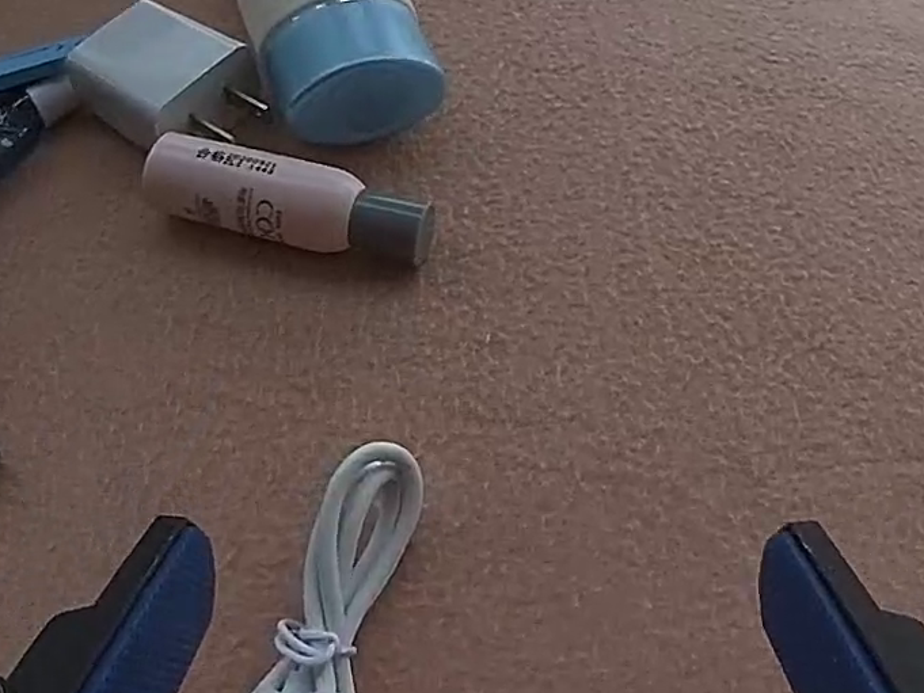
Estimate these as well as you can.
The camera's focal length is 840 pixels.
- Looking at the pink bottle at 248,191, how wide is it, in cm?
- 2.0 cm
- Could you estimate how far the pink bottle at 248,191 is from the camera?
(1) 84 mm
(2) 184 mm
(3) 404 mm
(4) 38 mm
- 2
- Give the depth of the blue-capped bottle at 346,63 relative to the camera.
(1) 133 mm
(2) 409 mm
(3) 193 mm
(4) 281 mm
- 3
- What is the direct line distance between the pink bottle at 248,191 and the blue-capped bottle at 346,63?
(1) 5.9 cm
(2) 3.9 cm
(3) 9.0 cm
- 2
